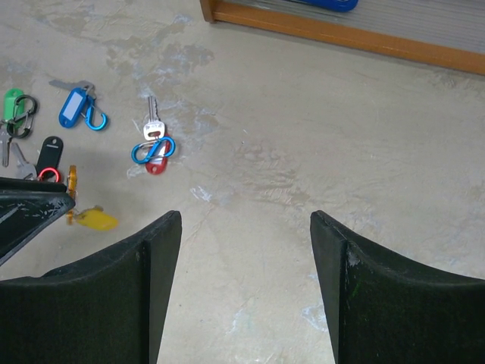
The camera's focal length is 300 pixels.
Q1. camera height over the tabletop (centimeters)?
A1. 32.1

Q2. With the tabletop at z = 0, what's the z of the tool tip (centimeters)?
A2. 17.1

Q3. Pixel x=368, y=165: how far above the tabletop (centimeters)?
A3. 0.0

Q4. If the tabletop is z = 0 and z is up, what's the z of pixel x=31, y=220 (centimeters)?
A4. 10.8

